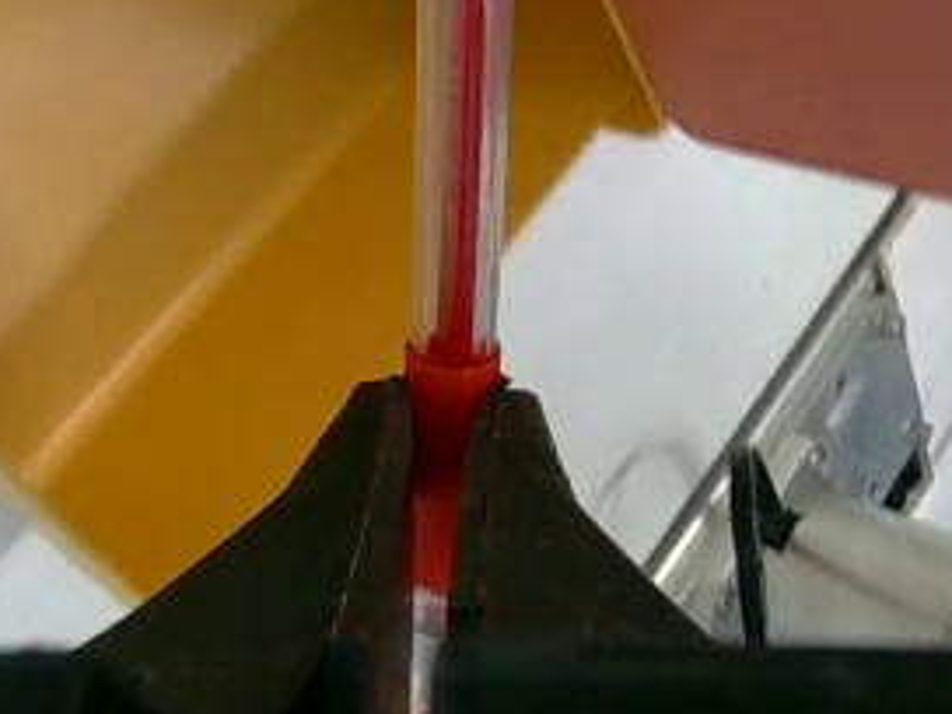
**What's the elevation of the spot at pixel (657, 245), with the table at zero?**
Approx. 0.000 m

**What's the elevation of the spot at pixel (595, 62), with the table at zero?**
Approx. 0.057 m

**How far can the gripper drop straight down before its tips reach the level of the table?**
Approx. 0.119 m

